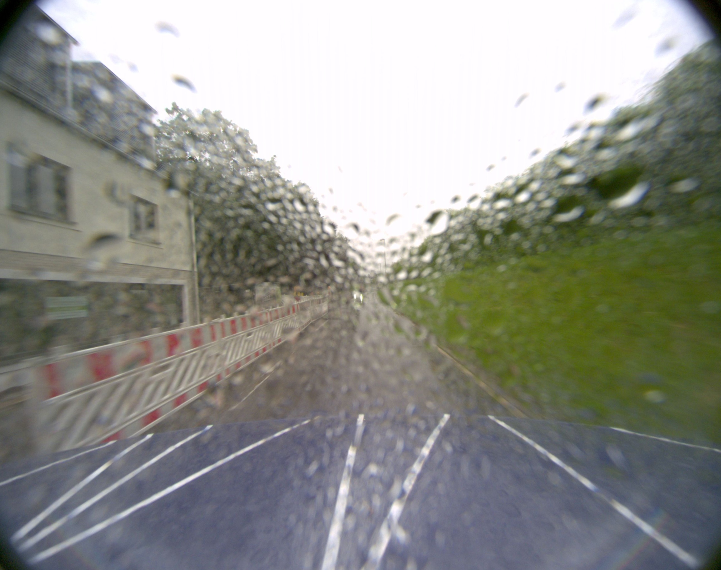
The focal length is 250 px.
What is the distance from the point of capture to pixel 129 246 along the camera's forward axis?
7382mm

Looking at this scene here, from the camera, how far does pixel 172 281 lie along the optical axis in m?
8.97

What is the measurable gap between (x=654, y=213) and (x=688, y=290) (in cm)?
365

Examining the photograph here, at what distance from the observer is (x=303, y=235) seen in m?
23.3

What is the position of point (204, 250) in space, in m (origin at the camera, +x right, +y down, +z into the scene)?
(-10.95, -2.61, 17.56)

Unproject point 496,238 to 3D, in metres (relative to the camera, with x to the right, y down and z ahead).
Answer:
(5.93, -2.15, 11.20)

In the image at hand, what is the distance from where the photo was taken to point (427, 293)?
45.6 feet

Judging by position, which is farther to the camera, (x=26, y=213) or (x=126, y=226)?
(x=126, y=226)

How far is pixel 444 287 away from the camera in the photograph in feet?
39.6

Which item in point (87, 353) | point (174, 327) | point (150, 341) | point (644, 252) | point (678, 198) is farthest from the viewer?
point (174, 327)

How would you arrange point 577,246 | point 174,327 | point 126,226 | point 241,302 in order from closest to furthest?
point 577,246, point 126,226, point 174,327, point 241,302

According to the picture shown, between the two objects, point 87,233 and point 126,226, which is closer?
point 87,233

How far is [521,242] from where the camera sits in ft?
31.6

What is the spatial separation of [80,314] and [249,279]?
533 inches

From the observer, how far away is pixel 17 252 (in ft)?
16.3

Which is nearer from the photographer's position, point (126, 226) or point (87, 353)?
point (87, 353)

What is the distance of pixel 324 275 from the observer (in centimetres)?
3511

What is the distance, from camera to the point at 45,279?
212 inches

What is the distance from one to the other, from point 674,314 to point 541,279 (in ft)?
10.0

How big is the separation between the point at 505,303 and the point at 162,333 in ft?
34.8

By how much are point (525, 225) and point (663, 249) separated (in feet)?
19.4

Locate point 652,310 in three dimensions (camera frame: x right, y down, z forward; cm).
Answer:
(364, 29, 317)

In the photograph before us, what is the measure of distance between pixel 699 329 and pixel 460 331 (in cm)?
420
